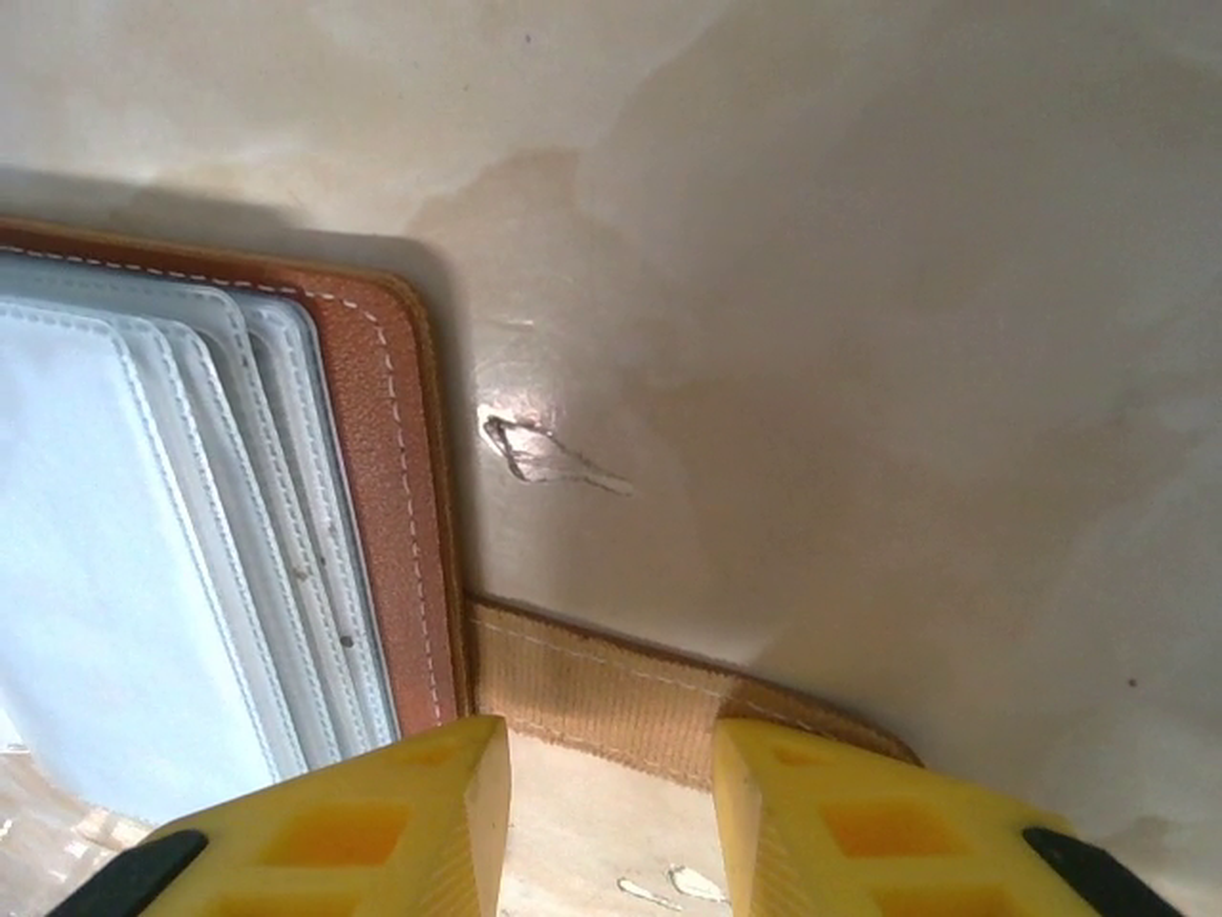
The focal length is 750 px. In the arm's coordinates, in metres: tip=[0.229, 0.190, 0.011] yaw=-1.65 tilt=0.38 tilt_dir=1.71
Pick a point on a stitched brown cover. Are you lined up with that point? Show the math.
Stitched brown cover: at (371, 323)
Going straight down, the gripper lands at: (627, 726)
Error right in the picture ~ -0.025 m
Error up in the picture ~ 0.052 m
Picture right, in the arm's axes = (cos(yaw), sin(yaw)) = (cos(-1.65), sin(-1.65)) = (-0.079, -0.997)
Picture up, in the arm's axes = (-sin(yaw), cos(yaw)) = (0.997, -0.079)
Move = error right * picture right + error up * picture up = -0.025 * (-0.079, -0.997) + 0.052 * (0.997, -0.079) = (0.054, 0.021) m
Goal = tip + move = (0.229, 0.190) + (0.054, 0.021) = (0.283, 0.211) m
Length of the move = sqrt(0.054**2 + 0.021**2) = 0.058 m
Lined up (within 0.02 m)? 0.058 >= 0.02, so no
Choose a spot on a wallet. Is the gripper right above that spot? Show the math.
Wallet: at (231, 581)
Going straight down, the gripper lands at: (627, 726)
Error right in the picture ~ -0.045 m
Error up in the picture ~ 0.021 m
Picture right, in the arm's axes = (cos(yaw), sin(yaw)) = (cos(-1.65), sin(-1.65)) = (-0.079, -0.997)
Picture up, in the arm's axes = (-sin(yaw), cos(yaw)) = (0.997, -0.079)
Move = error right * picture right + error up * picture up = -0.045 * (-0.079, -0.997) + 0.021 * (0.997, -0.079) = (0.024, 0.043) m
Goal = tip + move = (0.229, 0.190) + (0.024, 0.043) = (0.253, 0.233) m
Length of the move = sqrt(0.024**2 + 0.043**2) = 0.049 m
Lined up (within 0.02 m)? 0.049 >= 0.02, so no
